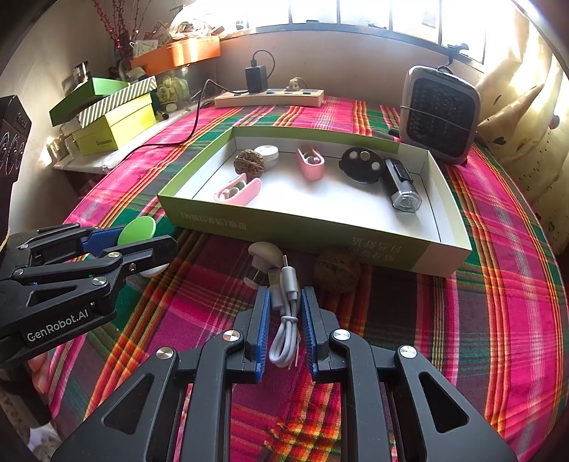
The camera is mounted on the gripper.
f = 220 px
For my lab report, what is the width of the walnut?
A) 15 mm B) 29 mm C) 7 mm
B)
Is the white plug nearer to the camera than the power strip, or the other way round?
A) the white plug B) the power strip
A)
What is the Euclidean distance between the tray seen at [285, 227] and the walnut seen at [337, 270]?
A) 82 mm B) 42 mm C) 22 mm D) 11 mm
B)
